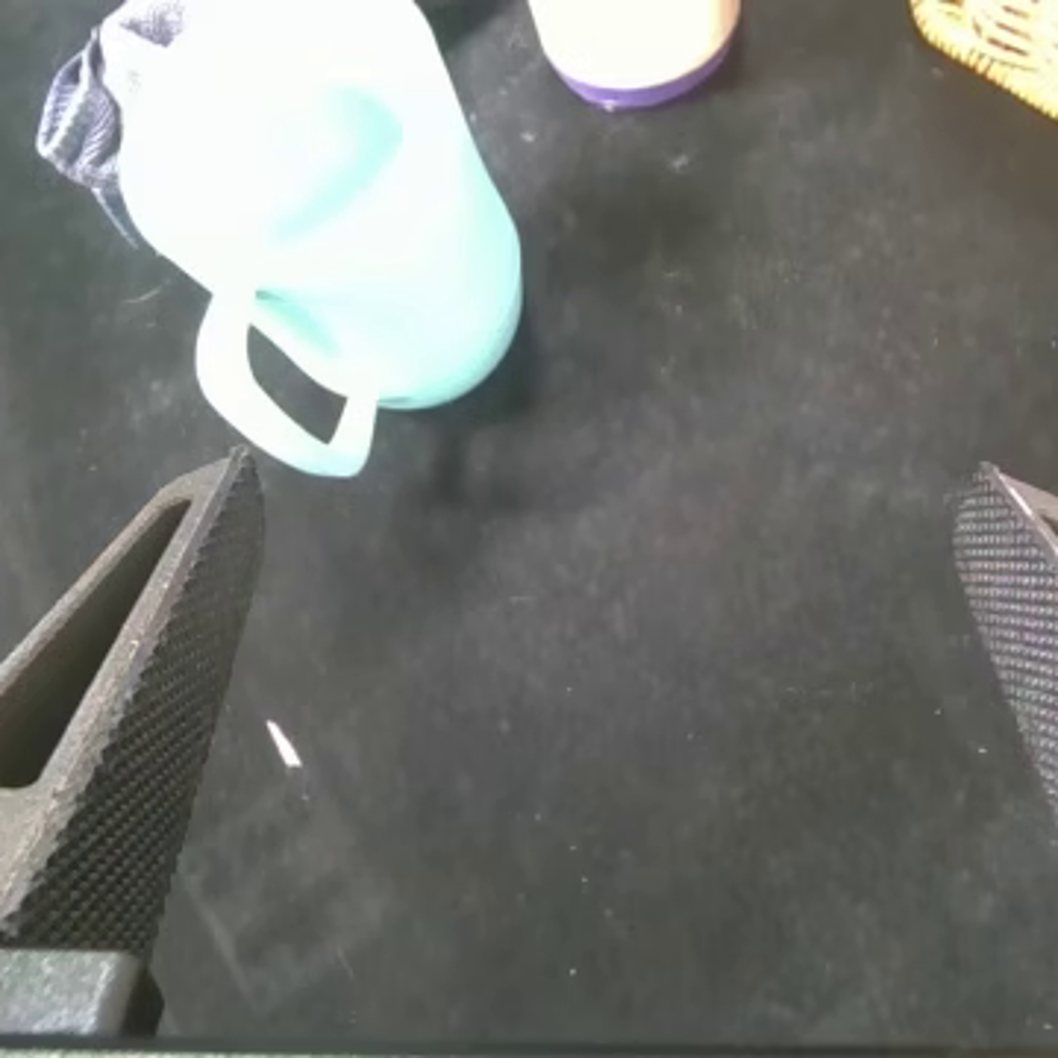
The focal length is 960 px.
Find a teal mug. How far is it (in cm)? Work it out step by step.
Pixel: (339, 218)
Edge pixels: (190, 274), (478, 155)
Size in the image = sqrt((478 - 190)**2 + (274 - 155)**2) = 312 px
True size ~ 7.4 cm
Depth = focal length * true size / size in the image = 960 * 7.4 / 312 = 22.8 cm
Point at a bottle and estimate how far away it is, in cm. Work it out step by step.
Pixel: (633, 48)
Edge pixels: (548, 54), (724, 54)
Size in the image = 724 - 548 = 176 px
True size ~ 5.3 cm
Depth = focal length * true size / size in the image = 960 * 5.3 / 176 = 28.9 cm
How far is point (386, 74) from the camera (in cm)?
21.8
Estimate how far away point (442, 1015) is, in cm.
23.6
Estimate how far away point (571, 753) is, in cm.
24.6
